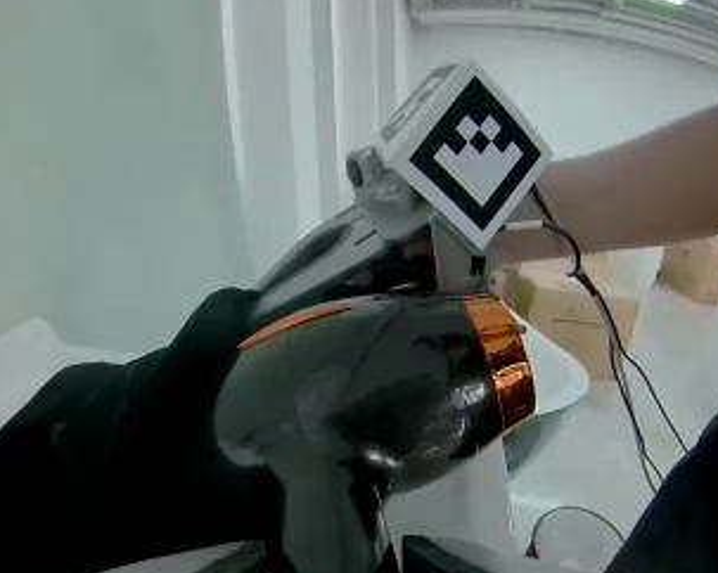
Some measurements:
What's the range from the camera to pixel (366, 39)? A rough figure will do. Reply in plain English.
Pixel (366, 39) has a depth from the camera of 187 cm.
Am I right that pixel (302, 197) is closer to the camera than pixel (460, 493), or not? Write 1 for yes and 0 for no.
0
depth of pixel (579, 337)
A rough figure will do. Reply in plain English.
The picture puts pixel (579, 337) at a depth of 164 cm.
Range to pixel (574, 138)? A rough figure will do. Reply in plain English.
Looking through the camera, pixel (574, 138) is about 334 cm away.
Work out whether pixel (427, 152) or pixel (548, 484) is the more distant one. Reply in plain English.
When pixel (427, 152) and pixel (548, 484) are compared by camera distance, the farther is pixel (548, 484).
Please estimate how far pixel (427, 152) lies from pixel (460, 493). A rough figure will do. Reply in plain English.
From pixel (427, 152) to pixel (460, 493) it is 17 cm.
